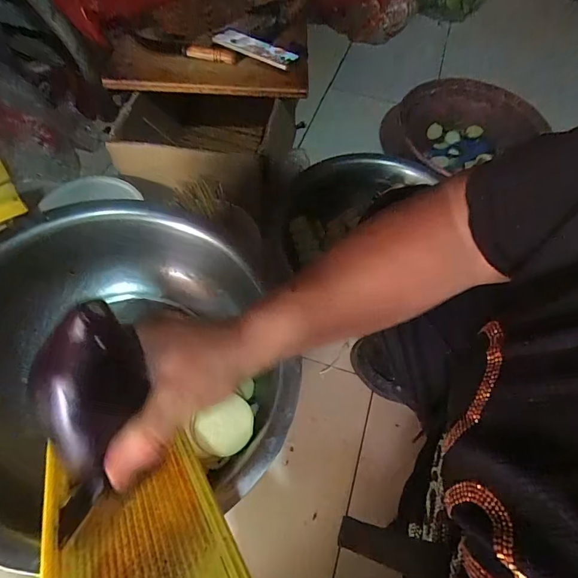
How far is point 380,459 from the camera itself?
0.674 metres

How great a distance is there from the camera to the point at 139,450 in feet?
0.798

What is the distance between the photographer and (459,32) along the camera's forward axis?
992 mm

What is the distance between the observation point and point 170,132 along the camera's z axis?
961mm

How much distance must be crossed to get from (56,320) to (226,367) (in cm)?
29.7

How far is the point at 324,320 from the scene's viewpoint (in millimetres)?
294

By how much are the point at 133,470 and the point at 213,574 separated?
7.5 cm

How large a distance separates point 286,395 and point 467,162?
88.8 cm

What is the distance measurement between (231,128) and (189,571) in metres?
0.908

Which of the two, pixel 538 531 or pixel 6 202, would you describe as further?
pixel 6 202

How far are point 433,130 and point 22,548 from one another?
3.636 ft

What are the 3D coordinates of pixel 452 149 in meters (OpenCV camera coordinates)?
(0.421, -0.359, 1.033)

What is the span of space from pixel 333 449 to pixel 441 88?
0.857 m

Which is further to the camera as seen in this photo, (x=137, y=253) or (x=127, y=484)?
(x=137, y=253)

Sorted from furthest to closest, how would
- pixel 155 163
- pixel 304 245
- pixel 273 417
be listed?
pixel 304 245
pixel 155 163
pixel 273 417

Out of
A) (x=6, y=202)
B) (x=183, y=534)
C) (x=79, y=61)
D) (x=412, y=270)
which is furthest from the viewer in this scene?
(x=79, y=61)

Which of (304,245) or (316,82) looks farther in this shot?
(316,82)

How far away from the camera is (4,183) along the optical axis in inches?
22.47

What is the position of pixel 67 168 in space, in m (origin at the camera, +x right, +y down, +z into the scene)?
(-0.479, -0.261, 0.867)

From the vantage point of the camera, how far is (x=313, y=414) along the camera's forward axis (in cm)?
70.2

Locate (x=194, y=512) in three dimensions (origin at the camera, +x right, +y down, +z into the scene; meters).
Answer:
(-0.058, 0.136, 0.243)

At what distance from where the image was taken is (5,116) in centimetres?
77.9

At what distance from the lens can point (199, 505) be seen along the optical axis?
0.808ft
